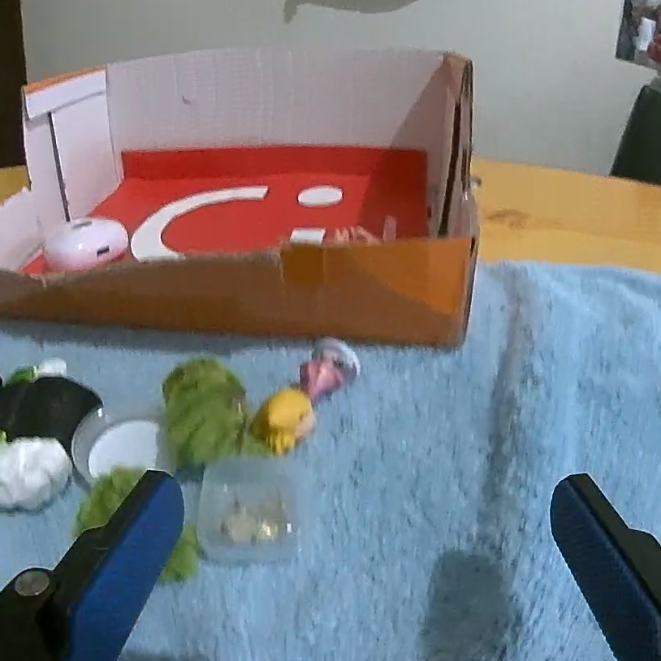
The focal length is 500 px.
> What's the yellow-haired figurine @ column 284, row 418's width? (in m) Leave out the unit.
0.022
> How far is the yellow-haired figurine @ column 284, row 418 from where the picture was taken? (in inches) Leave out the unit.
6.5
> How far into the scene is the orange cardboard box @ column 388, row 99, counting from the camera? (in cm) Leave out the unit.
33.9
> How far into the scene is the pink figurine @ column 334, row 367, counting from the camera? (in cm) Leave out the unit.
19.0
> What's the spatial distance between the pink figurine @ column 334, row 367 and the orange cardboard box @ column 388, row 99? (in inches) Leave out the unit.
9.5
